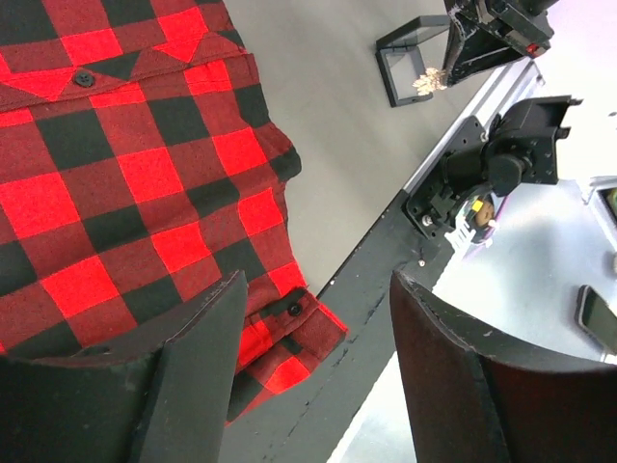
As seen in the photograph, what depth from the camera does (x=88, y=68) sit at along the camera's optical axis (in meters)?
0.290

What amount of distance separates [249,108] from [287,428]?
0.997 ft

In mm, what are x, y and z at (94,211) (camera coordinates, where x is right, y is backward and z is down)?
(-167, -286, -16)

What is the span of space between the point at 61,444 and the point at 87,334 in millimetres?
264

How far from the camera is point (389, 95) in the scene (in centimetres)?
45.5

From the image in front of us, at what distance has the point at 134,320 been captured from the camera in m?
0.292

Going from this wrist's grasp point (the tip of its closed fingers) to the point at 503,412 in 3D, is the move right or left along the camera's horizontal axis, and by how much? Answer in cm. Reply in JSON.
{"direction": "right", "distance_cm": 2.8}

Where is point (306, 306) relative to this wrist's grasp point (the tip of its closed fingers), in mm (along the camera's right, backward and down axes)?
(-8, -192, 48)

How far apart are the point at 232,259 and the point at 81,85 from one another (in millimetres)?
181

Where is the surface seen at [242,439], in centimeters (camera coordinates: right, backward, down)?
(-6.3, -33.0, 18.3)

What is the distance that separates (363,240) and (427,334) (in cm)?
32.7

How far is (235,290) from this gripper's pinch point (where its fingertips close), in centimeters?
3.3

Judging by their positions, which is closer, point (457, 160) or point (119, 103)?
point (119, 103)

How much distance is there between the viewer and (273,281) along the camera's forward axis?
1.163 feet

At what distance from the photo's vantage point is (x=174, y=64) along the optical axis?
322mm

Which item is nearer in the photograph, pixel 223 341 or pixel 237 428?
pixel 223 341

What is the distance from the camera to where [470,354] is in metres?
0.071

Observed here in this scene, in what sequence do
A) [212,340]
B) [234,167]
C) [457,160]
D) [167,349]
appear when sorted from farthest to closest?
1. [457,160]
2. [234,167]
3. [212,340]
4. [167,349]

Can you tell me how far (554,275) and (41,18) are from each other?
71.8cm

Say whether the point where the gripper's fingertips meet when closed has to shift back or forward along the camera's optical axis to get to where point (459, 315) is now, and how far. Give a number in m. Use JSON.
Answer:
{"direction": "back", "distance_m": 0.052}

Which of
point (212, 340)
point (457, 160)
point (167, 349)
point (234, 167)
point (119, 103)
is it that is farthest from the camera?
point (457, 160)

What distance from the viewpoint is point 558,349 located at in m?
0.596

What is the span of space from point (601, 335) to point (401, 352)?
2.335ft

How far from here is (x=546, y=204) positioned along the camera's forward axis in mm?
611

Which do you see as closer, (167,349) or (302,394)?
(167,349)

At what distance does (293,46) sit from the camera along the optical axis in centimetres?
39.4

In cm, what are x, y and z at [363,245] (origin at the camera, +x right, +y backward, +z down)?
(5.6, -41.9, 1.5)
